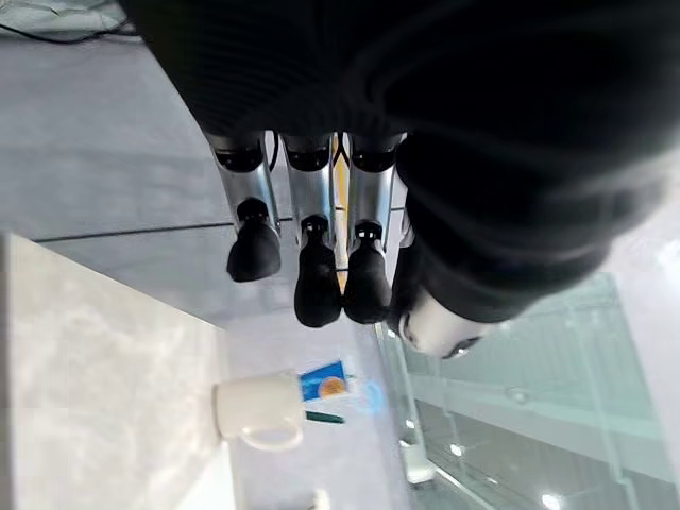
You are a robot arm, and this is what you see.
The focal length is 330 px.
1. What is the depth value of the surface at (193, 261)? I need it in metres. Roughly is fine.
0.64 metres
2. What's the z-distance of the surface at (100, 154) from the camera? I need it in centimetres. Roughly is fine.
62 centimetres
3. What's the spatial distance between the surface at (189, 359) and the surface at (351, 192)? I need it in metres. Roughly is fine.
0.31 metres
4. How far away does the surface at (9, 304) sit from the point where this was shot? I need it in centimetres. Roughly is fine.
15 centimetres
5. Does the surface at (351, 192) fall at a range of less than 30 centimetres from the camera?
Yep
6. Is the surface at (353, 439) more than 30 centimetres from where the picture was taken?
Yep
